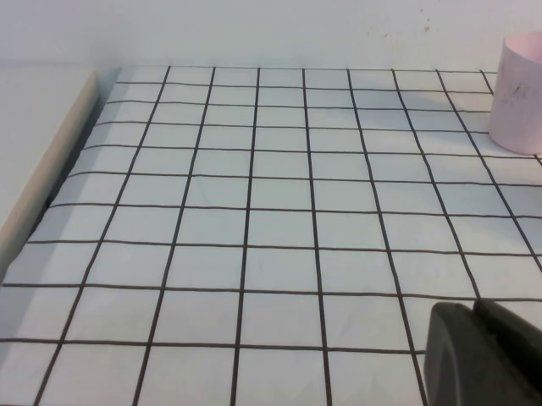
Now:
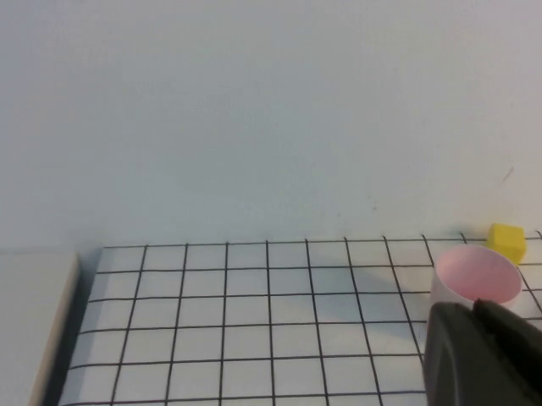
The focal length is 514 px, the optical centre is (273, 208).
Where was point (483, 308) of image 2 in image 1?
on the gripper
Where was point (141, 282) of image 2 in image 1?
[163, 92]
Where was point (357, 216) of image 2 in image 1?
[408, 37]
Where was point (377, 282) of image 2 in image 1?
[429, 103]
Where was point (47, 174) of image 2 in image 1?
out of view
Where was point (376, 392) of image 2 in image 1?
[430, 183]
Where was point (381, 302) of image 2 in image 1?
[434, 117]
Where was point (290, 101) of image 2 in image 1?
out of view
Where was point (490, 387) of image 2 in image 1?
on the gripper
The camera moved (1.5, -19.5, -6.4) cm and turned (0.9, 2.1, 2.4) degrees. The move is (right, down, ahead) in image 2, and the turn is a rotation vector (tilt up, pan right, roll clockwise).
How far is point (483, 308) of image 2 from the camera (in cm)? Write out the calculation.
Match in image 1: it moves with the camera, so can't triangulate
Depth ≈ 10.9 cm
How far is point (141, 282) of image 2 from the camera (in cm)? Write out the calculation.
Match in image 1: (163, 92)
Lens distortion: small
With the camera's turn undone = (163, 92) rotated by (-0.9, -2.1, -2.4) degrees = (139, 105)
Disparity in y = 105 - 282 = -177 px
Pixels from centre = 105 - 208 = -103 px
Depth = (focal length · move down - pixels from centre · move ahead) / disparity = (514 · (-19.5) - (-103) · (-6.4)) / (-177) = (-10023 - 659.2) / (-177) = -10682.2 / (-177) = 60.4 cm
